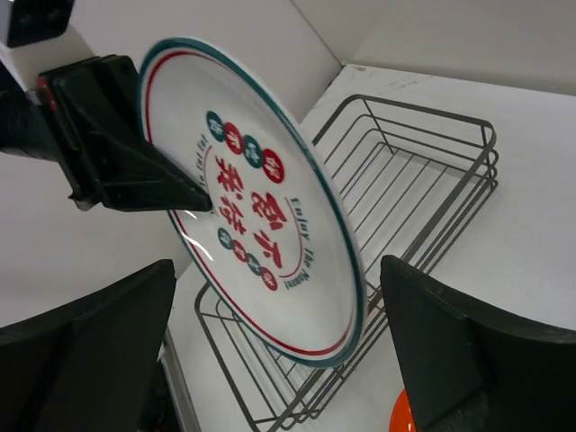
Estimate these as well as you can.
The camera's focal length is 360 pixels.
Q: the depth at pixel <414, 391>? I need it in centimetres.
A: 10.9 centimetres.
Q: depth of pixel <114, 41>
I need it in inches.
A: 24.1 inches.
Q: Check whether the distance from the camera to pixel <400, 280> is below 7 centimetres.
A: No.
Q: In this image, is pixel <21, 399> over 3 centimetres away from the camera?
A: Yes.
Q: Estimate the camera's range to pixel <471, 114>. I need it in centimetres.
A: 51.3 centimetres.
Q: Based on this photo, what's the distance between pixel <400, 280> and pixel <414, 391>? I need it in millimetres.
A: 35 millimetres.
